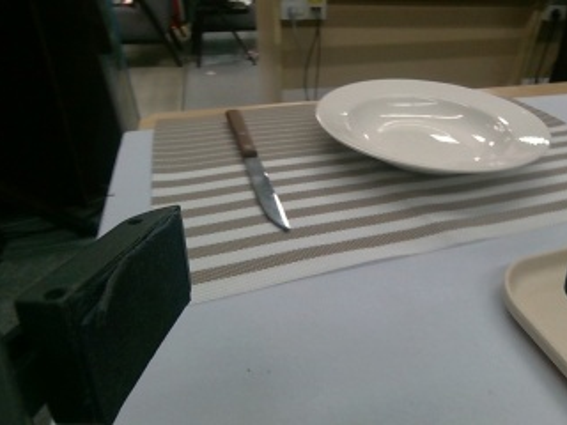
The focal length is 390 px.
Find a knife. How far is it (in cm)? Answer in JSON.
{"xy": [266, 197], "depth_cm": 29.2}
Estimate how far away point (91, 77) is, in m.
1.17
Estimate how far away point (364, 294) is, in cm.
22.2
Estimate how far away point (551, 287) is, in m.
0.23
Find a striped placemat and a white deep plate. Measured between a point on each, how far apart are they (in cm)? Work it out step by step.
Striped placemat: pixel (371, 211), depth: about 28.7 cm
White deep plate: pixel (434, 128), depth: about 39.6 cm
Gap across the image: about 11.5 cm
Depth gap = 39.6 - 28.7 = 10.9 cm
Distance = sqrt(gap across the image^2 + depth gap^2) = sqrt(11.5^2 + 10.9^2) = 15.8 cm
